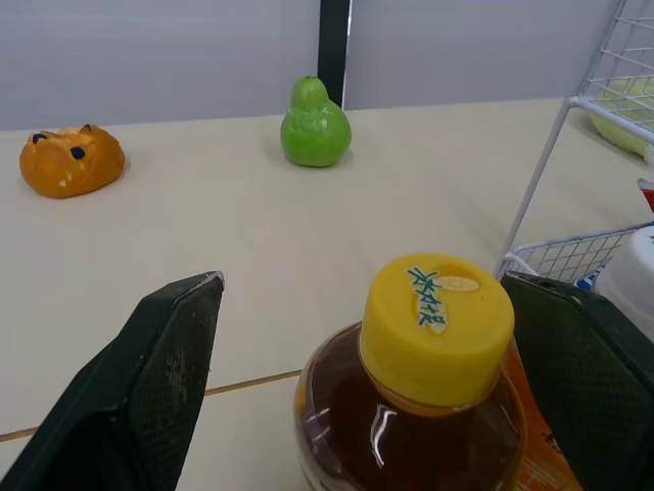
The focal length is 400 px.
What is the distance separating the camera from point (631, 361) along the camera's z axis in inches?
2.41

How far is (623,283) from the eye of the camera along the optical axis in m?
0.10

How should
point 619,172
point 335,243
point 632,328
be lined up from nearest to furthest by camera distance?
point 632,328, point 335,243, point 619,172

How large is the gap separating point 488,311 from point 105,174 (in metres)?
0.39

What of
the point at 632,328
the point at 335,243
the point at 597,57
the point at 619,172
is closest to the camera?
the point at 632,328

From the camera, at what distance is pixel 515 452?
91 millimetres

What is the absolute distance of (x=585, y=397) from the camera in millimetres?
70

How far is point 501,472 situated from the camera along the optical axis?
0.287ft

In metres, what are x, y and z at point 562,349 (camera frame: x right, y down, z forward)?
(0.044, 0.020, 0.075)

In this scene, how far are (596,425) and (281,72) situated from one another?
69.5 cm

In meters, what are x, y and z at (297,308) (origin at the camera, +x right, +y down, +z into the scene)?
(-0.021, 0.043, 0.273)

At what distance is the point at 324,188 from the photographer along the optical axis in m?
0.40

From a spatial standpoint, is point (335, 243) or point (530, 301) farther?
point (335, 243)

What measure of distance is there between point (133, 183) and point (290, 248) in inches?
7.16

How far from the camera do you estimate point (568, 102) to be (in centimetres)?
18.4

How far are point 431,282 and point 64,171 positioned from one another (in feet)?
1.23

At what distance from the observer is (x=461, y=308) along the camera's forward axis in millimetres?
79

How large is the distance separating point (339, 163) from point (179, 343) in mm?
384

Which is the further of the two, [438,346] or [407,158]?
[407,158]

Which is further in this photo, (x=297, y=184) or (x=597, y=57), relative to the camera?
(x=297, y=184)

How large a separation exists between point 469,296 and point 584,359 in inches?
0.87

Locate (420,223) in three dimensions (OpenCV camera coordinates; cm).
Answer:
(8.2, -1.9, 36.0)

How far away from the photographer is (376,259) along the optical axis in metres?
0.32
